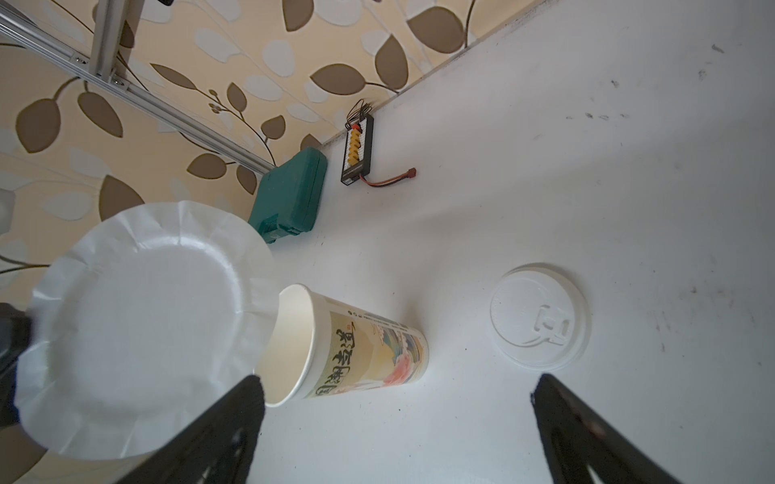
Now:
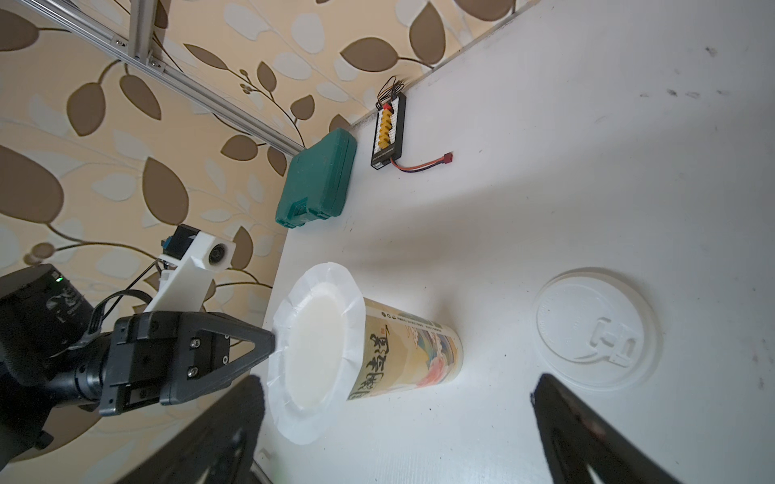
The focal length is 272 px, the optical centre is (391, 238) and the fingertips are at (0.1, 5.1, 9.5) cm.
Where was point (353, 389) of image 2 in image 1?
[319, 382]
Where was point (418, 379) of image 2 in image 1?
[384, 375]
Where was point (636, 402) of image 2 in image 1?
[574, 376]
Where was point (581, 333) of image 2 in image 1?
[526, 320]
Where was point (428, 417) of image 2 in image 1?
[397, 418]
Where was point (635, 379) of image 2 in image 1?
[572, 355]
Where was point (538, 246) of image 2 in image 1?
[490, 248]
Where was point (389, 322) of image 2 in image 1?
[355, 320]
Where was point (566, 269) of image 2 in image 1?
[515, 266]
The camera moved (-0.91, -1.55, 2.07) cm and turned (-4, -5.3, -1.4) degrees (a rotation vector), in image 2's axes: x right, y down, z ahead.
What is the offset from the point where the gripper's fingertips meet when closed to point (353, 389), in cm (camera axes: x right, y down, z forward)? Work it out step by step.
Same point in image 1: (319, 382)
Lens distortion: small
With the camera's turn undone = (319, 382) rotated by (4, 5.3, 1.4) degrees = (344, 355)
Shift in y = 355 − 389 = -34 px
Pixels from centre = 355 − 238 = 117 px
Depth = (focal length × move down − pixels from centre × move ahead) ÷ shift = (272 × (-1.55) − 117 × 2.07) ÷ (-34) = (-421.6 − 242.19) ÷ (-34) = -663.79 ÷ (-34) = 19.5 cm
Right of the camera ≈ -2.7 cm
Down from the camera ≈ 10.1 cm
Offset = (right, down, depth) − fingertips = (-2.7, 10.1, 19.5) − (0.1, 5.1, 9.5) = (-2.8, 5.0, 10.0) cm
Between the fingers? no
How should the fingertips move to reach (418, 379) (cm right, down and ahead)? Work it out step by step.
Same point in image 1: (384, 375)
Lens distortion: small
With the camera's turn undone = (384, 375) rotated by (4, 5.3, 1.4) degrees = (406, 352)
Shift in y = 352 − 379 = -27 px
Pixels from centre = 352 − 238 = 114 px
Depth = (focal length × move down − pixels from centre × move ahead) ÷ shift = (272 × (-1.55) − 114 × 2.07) ÷ (-27) = (-421.6 − 235.98) ÷ (-27) = -657.58 ÷ (-27) = 24.4 cm
Right of the camera ≈ 2.4 cm
Down from the camera ≈ 11.8 cm
Offset = (right, down, depth) − fingertips = (2.4, 11.8, 24.4) − (0.1, 5.1, 9.5) = (2.3, 6.7, 14.9) cm
Between the fingers? no
